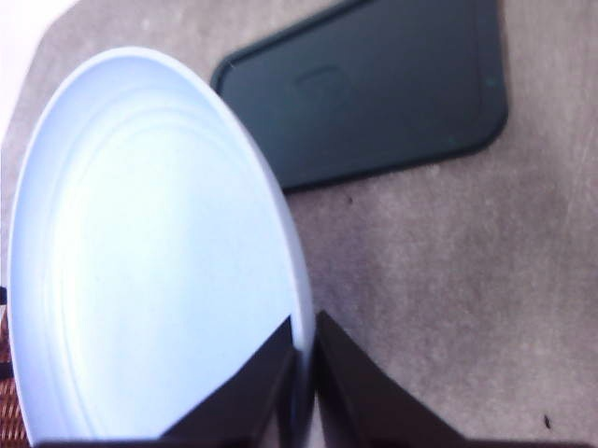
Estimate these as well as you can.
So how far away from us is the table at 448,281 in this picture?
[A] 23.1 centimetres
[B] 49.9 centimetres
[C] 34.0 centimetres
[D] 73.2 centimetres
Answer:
A
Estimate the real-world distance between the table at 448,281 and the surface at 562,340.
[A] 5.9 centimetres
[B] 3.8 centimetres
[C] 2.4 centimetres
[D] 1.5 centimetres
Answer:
A
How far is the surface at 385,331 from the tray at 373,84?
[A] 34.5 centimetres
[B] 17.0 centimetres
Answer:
B
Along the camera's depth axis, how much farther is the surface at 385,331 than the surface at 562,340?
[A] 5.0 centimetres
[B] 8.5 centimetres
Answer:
A
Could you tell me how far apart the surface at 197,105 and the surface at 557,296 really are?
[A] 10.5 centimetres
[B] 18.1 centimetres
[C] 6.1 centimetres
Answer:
B
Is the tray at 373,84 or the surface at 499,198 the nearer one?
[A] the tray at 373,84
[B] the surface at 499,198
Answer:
B
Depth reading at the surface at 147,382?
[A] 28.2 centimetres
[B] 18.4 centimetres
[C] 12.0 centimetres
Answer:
B
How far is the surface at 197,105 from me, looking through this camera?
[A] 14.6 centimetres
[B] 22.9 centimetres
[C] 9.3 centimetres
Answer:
A
